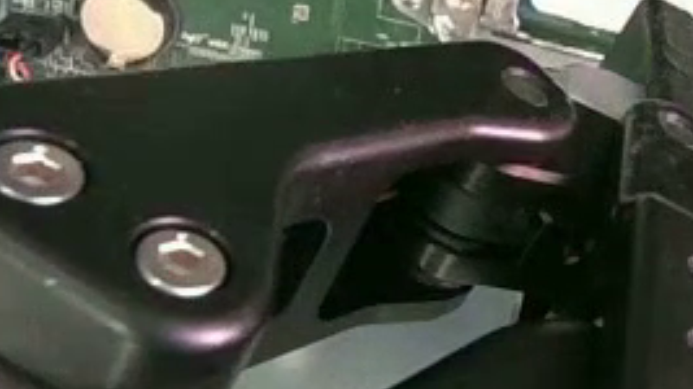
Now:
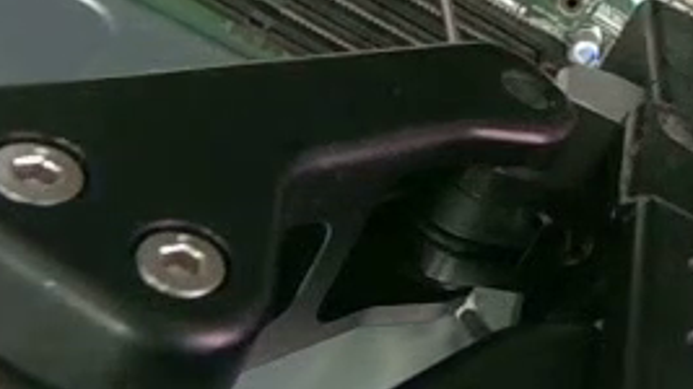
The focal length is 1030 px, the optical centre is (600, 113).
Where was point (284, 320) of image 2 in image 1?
on the gripper
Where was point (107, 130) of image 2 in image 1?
on the gripper
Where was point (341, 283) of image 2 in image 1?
on the gripper
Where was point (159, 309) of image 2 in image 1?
on the gripper
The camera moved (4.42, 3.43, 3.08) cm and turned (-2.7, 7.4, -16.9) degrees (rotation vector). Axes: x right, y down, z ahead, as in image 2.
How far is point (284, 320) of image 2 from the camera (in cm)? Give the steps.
Match in image 1: it moves with the camera, so can't triangulate
Depth ≈ 9.2 cm
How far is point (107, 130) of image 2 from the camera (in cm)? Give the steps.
Match in image 1: it moves with the camera, so can't triangulate
Depth ≈ 7.8 cm
